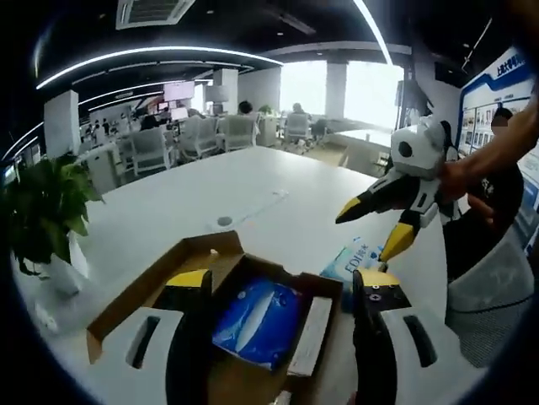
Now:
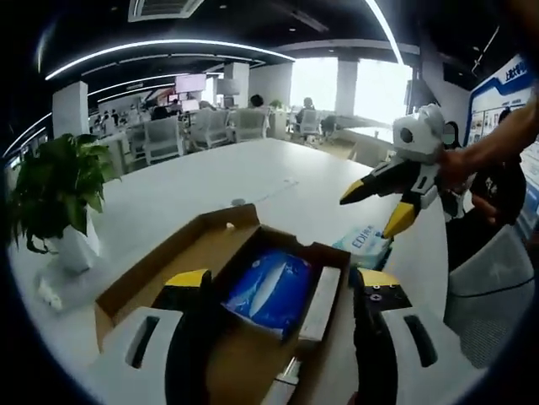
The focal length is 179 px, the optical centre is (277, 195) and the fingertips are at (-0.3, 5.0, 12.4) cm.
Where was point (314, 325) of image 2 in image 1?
[304, 360]
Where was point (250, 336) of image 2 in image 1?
[238, 370]
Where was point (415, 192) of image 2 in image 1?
[414, 211]
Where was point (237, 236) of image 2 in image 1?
[221, 264]
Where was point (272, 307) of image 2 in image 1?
[259, 341]
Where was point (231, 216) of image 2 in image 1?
[214, 243]
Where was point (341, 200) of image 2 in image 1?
[337, 218]
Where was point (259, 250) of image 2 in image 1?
[245, 279]
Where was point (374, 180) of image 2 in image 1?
[371, 196]
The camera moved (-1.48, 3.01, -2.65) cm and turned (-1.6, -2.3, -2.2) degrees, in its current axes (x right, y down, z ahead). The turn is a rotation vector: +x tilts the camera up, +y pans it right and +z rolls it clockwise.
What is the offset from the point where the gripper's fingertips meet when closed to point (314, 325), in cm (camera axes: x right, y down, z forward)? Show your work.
In image 1: (304, 360)
Lens distortion: too large to triangulate
Estimated depth ≈ 16.3 cm
Right of the camera ≈ 4.3 cm
Down from the camera ≈ 14.9 cm
Offset = (right, down, depth) - fingertips = (4.3, 14.9, 16.3) - (-0.3, 5.0, 12.4) = (4.6, 9.9, 3.9) cm
Between the fingers? no
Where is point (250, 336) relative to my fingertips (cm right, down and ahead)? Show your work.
In image 1: (238, 370)
Lens distortion: too large to triangulate
Estimated depth ≈ 18.8 cm
Right of the camera ≈ -3.7 cm
Down from the camera ≈ 19.3 cm
Offset = (right, down, depth) - fingertips = (-3.7, 19.3, 18.8) - (-0.3, 5.0, 12.4) = (-3.4, 14.3, 6.4) cm
Between the fingers? no
